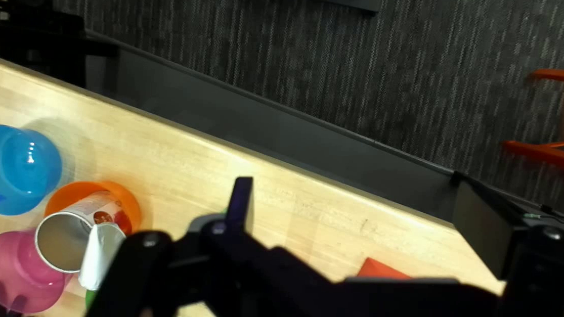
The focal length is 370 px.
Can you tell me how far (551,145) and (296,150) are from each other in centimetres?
89.9

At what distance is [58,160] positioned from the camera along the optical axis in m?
0.509

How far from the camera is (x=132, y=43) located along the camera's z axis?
147.0 cm

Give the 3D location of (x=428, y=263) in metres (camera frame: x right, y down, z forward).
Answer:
(0.199, 0.142, 0.503)

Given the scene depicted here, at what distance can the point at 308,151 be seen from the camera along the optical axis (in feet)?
4.791

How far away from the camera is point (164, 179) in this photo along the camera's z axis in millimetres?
507

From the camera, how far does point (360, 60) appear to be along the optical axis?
1353 mm

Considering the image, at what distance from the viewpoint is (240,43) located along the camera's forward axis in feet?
4.640

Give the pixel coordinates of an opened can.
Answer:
(62,241)

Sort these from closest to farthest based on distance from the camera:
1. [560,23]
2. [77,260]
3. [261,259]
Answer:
[261,259] < [77,260] < [560,23]

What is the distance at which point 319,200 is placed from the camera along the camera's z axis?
1.624 feet

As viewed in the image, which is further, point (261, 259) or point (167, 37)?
point (167, 37)

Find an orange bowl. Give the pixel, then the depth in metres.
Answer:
(129, 199), 0.502 metres

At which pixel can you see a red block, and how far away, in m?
(380,268), 0.493 m

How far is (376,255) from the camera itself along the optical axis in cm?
50.5

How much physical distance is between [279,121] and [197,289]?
135.1 cm

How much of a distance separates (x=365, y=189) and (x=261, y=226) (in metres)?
1.020

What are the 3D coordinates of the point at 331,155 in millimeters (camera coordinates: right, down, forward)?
(195, -10, 1453)

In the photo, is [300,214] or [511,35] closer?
[300,214]

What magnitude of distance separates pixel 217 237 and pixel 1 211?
526 millimetres
